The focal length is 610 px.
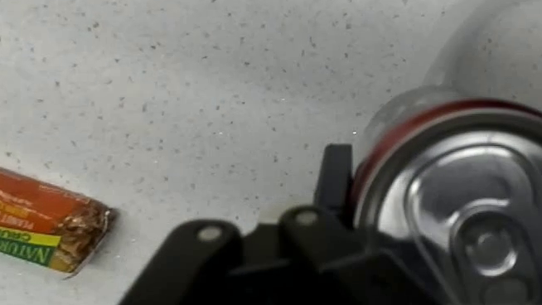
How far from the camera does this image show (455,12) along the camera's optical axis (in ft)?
1.058

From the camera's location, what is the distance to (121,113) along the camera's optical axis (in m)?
0.359

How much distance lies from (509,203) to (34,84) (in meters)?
0.292

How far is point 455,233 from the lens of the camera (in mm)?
132

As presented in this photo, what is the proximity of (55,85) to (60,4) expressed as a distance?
4.7cm

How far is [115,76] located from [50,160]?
6.8cm

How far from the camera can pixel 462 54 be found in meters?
0.332

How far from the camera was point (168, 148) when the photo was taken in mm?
368

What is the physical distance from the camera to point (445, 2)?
32.1 cm

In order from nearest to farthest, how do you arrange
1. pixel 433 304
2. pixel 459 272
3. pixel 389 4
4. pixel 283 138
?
pixel 433 304 → pixel 459 272 → pixel 389 4 → pixel 283 138

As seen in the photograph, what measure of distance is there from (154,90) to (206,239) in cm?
24.6

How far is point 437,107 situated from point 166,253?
0.069 metres

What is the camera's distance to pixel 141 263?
40.5cm

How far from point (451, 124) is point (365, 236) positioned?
32 millimetres

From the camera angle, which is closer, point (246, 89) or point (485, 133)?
point (485, 133)

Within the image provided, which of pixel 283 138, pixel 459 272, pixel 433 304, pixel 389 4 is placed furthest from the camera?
pixel 283 138

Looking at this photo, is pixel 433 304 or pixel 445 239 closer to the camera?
pixel 433 304

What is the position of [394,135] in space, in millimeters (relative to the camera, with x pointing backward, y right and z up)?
(-140, 29, 4)

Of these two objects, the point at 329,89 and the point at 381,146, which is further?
the point at 329,89

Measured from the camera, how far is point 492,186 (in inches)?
5.28

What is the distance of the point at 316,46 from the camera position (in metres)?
0.335

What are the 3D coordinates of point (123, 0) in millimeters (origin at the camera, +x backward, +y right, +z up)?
(-330, -78, 81)

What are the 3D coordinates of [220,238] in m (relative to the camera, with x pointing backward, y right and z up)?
(-0.117, -0.009, -0.016)
